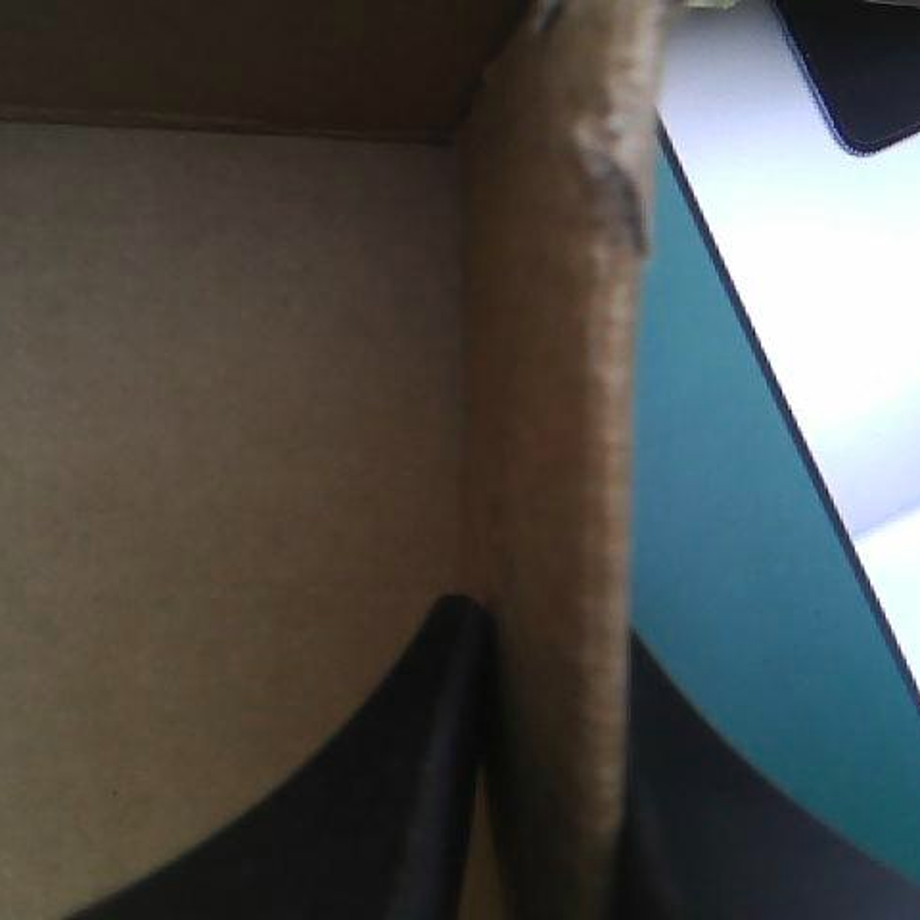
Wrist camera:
how far forward must the claw go to be level with the brown box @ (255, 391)
Answer in cm.
=> Approx. 3.8 centimetres.
How far should the hand move laterally to line up with the brown box (cm)?
=> 4.2 centimetres to the left.
